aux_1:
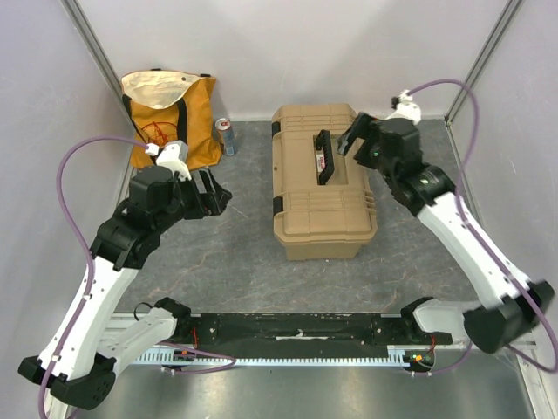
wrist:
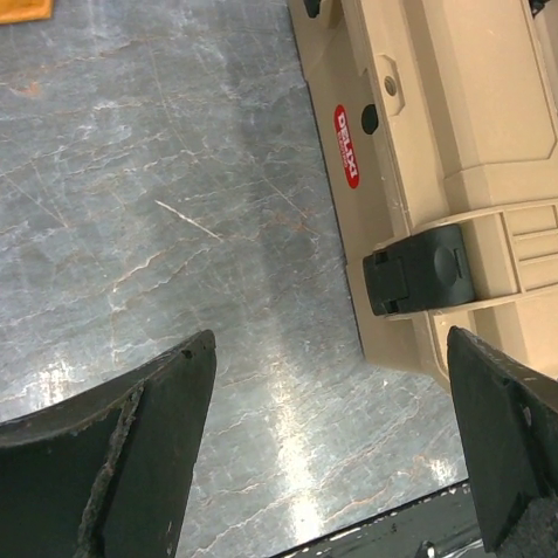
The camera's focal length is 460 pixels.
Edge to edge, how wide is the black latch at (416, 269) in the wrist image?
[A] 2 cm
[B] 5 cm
[B] 5 cm
